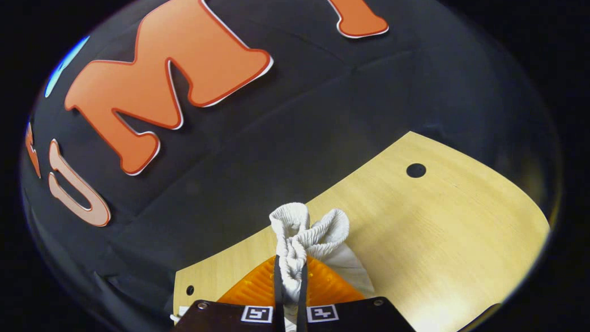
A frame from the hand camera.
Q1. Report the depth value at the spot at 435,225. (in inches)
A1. 10.1in

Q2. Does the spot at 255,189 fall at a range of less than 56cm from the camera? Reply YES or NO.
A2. YES

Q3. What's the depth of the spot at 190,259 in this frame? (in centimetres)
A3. 45.0cm

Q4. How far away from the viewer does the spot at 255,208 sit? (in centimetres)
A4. 43.3cm

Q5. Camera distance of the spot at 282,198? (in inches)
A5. 17.6in

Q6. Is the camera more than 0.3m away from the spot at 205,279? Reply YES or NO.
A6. YES

